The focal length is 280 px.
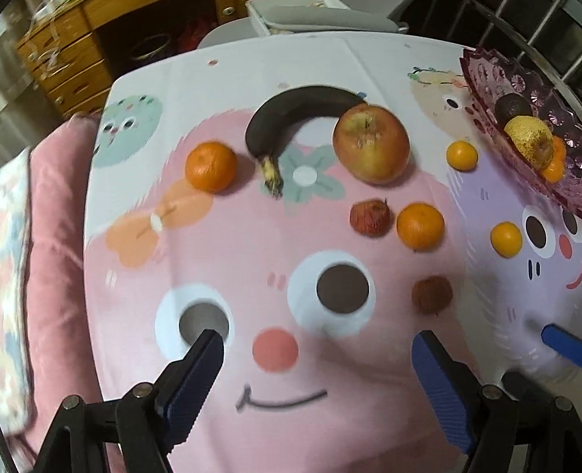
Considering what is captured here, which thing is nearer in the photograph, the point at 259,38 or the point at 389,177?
the point at 389,177

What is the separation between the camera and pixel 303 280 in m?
0.211

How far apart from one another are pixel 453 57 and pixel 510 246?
349 millimetres

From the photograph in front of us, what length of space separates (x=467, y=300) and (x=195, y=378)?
221 mm

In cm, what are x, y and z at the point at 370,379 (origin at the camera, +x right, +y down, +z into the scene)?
(5.9, 10.7, 18.4)

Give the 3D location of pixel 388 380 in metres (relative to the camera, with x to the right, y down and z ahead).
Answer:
(0.073, 0.109, 0.183)

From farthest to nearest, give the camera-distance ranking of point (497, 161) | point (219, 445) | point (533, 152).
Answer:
point (497, 161), point (533, 152), point (219, 445)

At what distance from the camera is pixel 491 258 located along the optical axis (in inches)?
8.54

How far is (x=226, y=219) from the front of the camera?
0.752 feet

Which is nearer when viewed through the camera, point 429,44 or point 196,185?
point 196,185

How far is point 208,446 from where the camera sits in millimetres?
165

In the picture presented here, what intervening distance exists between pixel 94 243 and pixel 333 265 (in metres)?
0.226

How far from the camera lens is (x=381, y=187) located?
0.240m

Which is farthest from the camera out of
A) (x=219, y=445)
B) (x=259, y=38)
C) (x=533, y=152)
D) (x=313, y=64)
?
(x=259, y=38)

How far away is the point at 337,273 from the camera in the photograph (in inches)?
8.39

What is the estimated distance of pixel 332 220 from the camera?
0.229m

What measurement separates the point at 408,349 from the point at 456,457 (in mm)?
121

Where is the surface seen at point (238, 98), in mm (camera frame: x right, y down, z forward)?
(-60, -153, 280)

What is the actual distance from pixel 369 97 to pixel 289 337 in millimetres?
265

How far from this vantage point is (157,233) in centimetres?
22.6

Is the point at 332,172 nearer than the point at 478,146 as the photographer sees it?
Yes

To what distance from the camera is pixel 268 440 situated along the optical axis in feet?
0.552

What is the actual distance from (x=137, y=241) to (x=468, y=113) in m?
0.405
